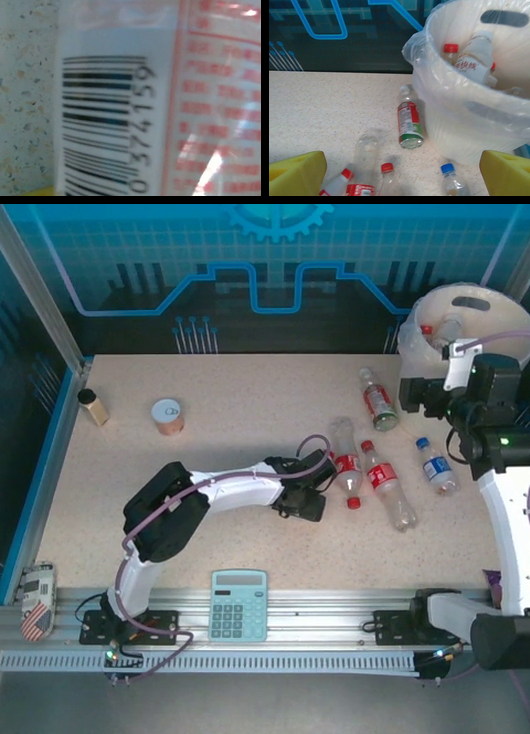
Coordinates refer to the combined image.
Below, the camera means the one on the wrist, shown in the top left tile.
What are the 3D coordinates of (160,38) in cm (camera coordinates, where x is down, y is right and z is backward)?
(-1.3, 0.7, -5.5)

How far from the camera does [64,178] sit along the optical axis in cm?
6.4

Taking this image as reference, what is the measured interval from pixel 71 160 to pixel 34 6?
0.056 meters

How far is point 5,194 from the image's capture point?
0.092 meters

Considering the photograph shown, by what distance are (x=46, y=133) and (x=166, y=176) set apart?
54mm

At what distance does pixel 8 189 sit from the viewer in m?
0.092

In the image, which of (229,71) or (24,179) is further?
(24,179)

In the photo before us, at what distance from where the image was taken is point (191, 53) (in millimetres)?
55

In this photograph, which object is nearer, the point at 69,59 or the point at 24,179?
the point at 69,59

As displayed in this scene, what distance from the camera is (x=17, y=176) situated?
0.092 metres

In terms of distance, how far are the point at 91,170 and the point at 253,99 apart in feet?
0.143

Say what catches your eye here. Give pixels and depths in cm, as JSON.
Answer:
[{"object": "red-labelled bottle", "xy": [179, 116], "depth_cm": 5.3}]

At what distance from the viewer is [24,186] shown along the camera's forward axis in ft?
0.302

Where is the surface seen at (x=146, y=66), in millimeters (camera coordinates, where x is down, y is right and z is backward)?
(-7, 4, -54)

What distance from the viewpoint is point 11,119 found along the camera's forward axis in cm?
8.9

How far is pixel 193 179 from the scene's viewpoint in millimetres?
54

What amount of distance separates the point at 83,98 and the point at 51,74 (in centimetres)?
3.4
